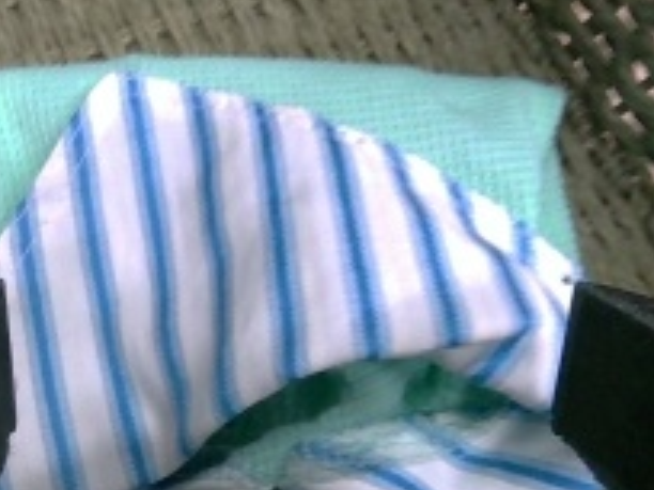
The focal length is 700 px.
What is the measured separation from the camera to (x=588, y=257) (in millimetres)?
196

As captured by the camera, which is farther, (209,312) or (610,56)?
(610,56)

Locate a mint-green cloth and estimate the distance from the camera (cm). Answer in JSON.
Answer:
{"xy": [444, 126], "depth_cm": 16.0}

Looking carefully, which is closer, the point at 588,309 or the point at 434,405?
the point at 588,309

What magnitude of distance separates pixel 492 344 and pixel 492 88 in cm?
7.1

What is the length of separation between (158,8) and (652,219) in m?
0.149

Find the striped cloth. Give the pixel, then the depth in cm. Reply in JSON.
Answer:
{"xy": [251, 289], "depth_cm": 12.9}

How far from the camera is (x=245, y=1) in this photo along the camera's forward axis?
0.205m

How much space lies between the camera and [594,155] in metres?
0.208

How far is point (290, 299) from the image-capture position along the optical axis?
126 mm

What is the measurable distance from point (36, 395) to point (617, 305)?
0.319 feet

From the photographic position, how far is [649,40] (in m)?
0.182

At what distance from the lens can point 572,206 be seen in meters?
0.200

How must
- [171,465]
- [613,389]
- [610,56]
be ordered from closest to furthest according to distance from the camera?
[613,389] < [171,465] < [610,56]

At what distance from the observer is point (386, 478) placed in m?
0.134

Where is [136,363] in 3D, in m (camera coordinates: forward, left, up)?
(0.130, 0.037, -0.023)

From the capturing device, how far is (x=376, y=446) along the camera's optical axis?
0.449ft

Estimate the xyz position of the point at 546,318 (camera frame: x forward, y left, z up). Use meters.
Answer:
(0.123, -0.036, -0.013)

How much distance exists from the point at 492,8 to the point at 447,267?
12.0cm
